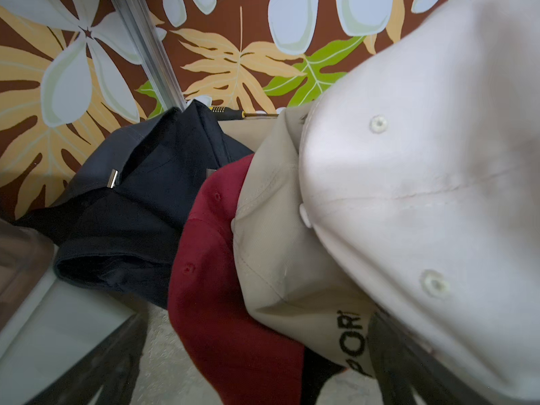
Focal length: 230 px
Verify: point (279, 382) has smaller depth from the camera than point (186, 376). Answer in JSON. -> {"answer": true}
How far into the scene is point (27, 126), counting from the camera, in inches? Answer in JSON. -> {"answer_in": 10}
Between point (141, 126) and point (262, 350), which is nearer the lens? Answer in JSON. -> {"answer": "point (262, 350)"}
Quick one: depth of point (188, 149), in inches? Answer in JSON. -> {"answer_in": 10}
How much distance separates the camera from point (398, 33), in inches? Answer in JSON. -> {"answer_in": 14}
